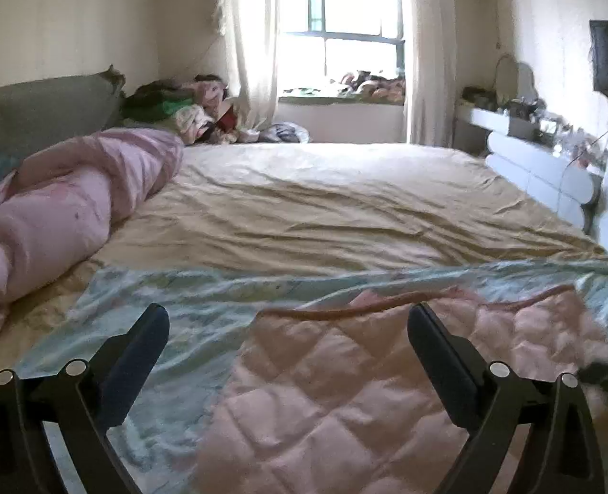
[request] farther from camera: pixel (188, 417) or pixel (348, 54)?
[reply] pixel (348, 54)
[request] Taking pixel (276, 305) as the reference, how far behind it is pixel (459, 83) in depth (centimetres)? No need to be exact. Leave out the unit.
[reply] 182
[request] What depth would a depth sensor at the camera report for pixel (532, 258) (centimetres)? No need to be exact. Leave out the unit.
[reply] 57
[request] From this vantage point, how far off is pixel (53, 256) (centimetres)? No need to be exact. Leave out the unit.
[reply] 48
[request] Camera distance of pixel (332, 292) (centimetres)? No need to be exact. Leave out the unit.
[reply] 53
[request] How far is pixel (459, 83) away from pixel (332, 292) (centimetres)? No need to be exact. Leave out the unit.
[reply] 292
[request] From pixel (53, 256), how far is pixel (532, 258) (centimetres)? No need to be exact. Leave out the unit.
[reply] 114
